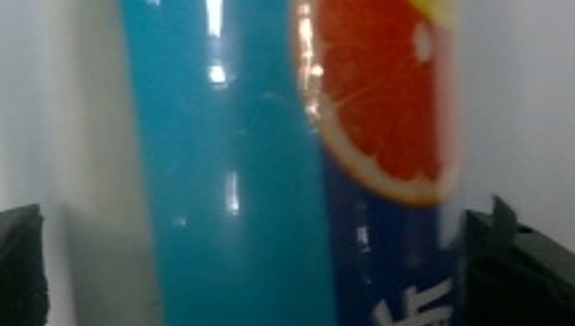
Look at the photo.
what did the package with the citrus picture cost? can't tell from the photo
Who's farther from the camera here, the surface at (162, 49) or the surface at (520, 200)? the surface at (520, 200)
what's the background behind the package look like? plain, pale grey-white
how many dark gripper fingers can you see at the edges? two
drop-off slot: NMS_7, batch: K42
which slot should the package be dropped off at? NMS_7
